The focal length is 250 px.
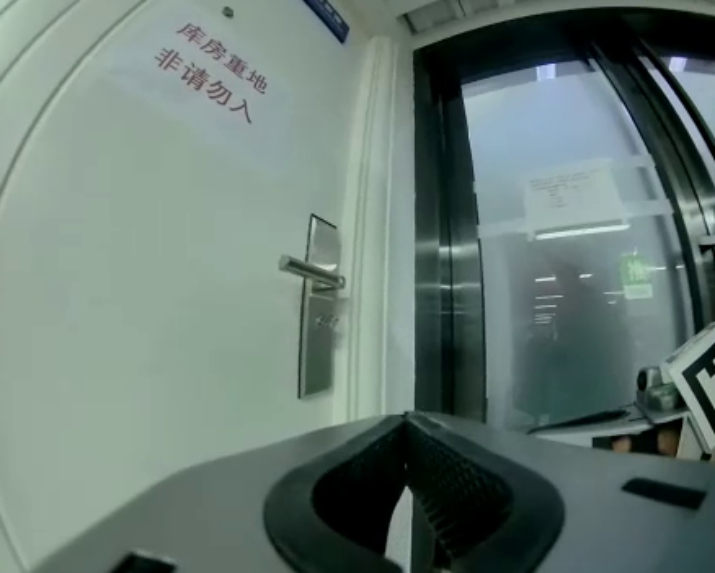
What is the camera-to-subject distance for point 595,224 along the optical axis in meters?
0.53

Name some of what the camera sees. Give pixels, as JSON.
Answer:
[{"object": "glass wall", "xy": [595, 271]}]

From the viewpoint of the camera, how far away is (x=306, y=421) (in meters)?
0.40

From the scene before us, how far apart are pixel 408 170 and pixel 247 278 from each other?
644 millimetres

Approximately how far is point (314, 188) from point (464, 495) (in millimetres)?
503

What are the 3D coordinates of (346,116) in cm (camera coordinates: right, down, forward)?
(-3.9, -43.8, 57.2)

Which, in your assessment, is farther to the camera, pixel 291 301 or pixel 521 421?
pixel 521 421

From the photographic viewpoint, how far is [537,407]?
0.55 metres

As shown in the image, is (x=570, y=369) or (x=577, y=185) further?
(x=577, y=185)

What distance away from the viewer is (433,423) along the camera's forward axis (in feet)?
0.30

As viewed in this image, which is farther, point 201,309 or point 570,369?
point 570,369

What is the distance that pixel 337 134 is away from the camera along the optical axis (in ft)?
1.77

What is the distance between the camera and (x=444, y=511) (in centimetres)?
6.6

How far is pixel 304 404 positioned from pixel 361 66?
94.8cm

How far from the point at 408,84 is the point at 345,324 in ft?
3.51

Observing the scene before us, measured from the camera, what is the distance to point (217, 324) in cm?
31.2

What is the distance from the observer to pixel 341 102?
1.838 ft

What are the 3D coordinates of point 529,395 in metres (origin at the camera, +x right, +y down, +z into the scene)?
(0.492, 0.322, 0.569)
